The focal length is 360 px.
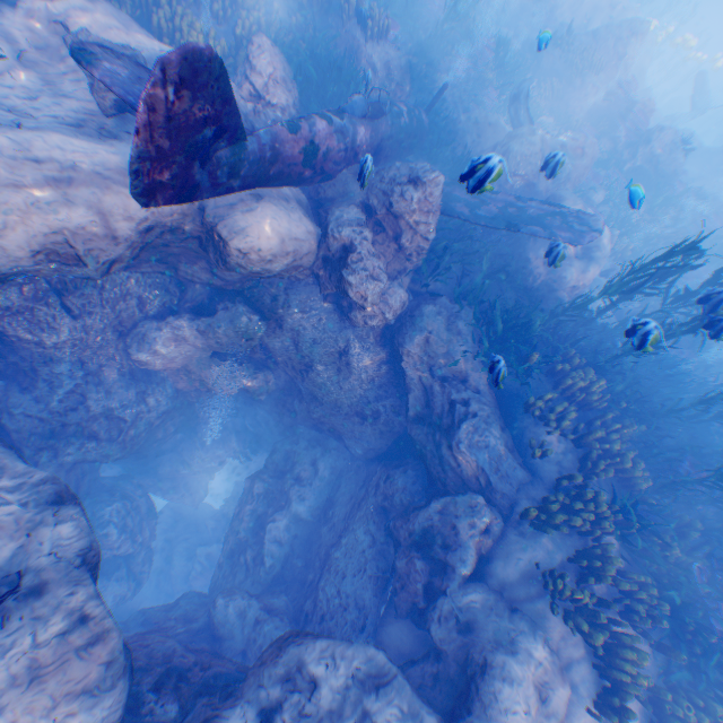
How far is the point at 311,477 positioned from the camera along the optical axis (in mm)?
11812

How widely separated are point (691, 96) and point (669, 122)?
349 centimetres

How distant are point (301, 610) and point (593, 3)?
34.7 m

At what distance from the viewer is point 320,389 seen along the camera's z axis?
1005cm

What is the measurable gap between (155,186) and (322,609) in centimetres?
888

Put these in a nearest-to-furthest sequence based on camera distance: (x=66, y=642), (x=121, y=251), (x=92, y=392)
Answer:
1. (x=66, y=642)
2. (x=121, y=251)
3. (x=92, y=392)

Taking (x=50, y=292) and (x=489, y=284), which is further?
(x=489, y=284)

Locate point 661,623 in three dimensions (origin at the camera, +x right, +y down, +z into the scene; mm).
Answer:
(5694, 4965, 6863)

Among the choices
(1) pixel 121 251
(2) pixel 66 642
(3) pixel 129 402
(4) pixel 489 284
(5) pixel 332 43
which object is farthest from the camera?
(5) pixel 332 43

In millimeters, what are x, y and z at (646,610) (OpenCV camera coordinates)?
(5641, 4926, 7148)

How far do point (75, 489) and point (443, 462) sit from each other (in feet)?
32.7

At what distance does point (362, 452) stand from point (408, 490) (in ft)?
8.20

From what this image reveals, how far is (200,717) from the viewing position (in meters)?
5.23

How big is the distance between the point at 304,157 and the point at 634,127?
18.5 meters

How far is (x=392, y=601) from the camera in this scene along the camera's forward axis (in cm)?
810

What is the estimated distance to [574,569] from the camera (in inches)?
276

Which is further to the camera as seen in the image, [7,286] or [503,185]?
[503,185]

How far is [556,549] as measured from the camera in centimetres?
712

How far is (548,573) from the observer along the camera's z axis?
6.88m

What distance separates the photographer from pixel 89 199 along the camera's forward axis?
226 inches

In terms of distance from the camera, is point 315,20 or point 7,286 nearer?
point 7,286

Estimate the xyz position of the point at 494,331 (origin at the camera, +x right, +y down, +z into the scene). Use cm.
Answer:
(359, -81, 977)

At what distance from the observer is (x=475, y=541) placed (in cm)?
729
